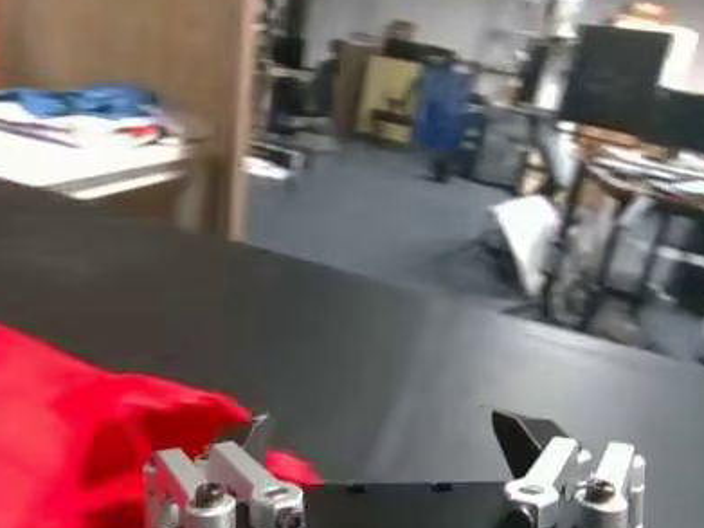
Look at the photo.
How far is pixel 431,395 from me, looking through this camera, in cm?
40.0
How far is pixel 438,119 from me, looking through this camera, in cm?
691.1
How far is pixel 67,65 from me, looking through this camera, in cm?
143.8
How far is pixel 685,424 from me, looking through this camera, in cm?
41.8
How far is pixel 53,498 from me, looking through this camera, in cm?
21.2
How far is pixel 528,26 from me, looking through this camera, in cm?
647.2
